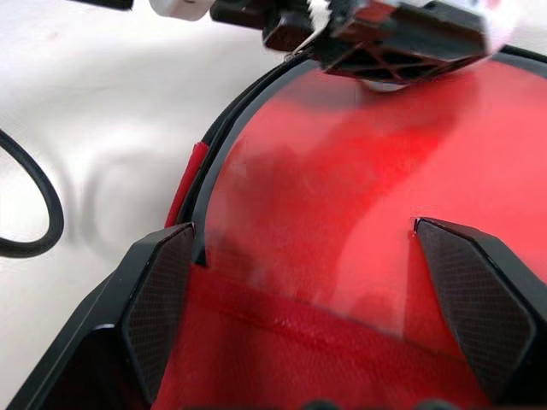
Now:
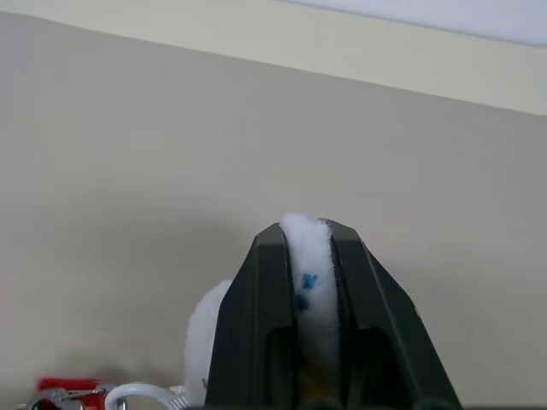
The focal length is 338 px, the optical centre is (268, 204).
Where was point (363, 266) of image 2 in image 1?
on the gripper
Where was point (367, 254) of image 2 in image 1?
on the gripper
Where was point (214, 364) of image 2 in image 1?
on the gripper
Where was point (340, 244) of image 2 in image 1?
on the gripper
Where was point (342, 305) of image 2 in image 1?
on the gripper
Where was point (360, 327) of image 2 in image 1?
on the gripper
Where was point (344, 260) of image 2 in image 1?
on the gripper
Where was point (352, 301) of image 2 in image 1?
on the gripper
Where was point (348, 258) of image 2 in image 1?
on the gripper
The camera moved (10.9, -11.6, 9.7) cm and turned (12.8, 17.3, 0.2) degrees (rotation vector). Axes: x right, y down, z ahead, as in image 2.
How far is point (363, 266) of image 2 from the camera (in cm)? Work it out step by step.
In image 1: it moves with the camera, so can't triangulate
Estimated depth ≈ 6.9 cm
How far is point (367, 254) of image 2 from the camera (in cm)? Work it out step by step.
In image 1: it moves with the camera, so can't triangulate
Estimated depth ≈ 7.3 cm
